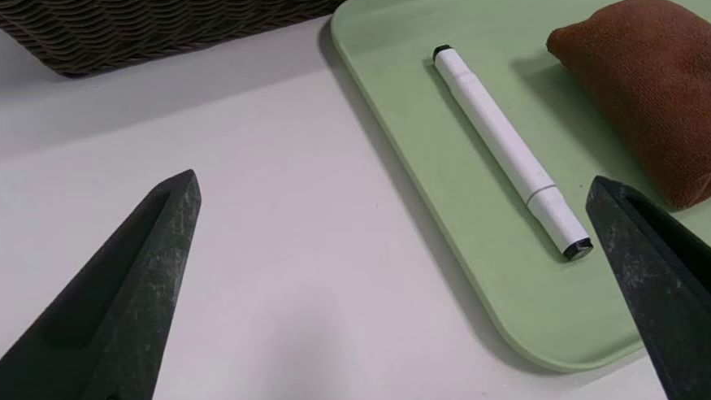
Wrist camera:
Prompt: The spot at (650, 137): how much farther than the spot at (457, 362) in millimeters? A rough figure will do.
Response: 35 mm farther.

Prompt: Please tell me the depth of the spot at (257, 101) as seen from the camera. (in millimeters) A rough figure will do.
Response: 316 mm or so.

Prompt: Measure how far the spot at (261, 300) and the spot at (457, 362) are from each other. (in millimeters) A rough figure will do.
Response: 95 mm

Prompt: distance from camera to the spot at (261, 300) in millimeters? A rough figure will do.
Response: Depth: 247 mm.

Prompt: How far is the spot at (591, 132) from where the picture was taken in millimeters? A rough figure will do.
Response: Roughly 306 mm from the viewpoint.

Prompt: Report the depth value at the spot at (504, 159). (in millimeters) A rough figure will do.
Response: About 282 mm from the camera.

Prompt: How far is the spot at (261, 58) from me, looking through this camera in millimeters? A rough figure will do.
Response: 338 mm from the camera.

